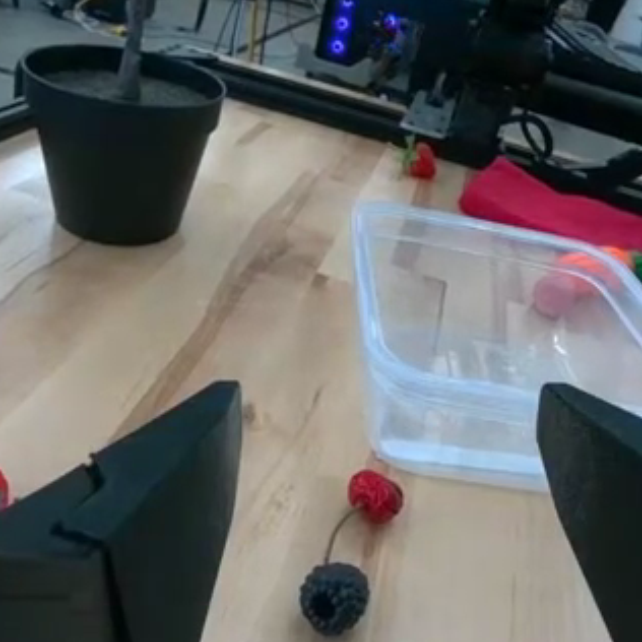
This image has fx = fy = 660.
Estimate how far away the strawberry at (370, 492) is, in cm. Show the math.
True span ≈ 2.3 cm
Edge pixels: (354, 476), (395, 517)
Span in the image = √((395 - 354)² + (517 - 476)²) = 58 px
Depth = focal length · true span / span in the image = 660 · 2.3 / 58 = 26.2 cm
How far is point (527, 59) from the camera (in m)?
0.649
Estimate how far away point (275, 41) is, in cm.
284.1
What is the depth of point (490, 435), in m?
0.293
